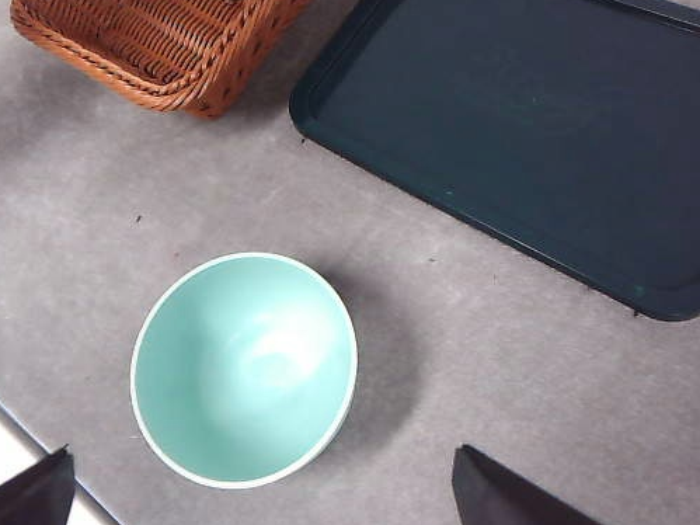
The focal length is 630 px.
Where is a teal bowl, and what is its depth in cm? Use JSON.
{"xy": [243, 371], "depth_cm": 36.2}
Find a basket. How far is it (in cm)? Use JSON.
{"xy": [163, 32], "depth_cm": 46.4}
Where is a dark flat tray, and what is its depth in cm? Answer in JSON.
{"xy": [521, 121], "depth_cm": 36.0}
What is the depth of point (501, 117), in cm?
36.5
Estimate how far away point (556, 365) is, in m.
0.317
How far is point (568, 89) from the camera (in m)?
0.357
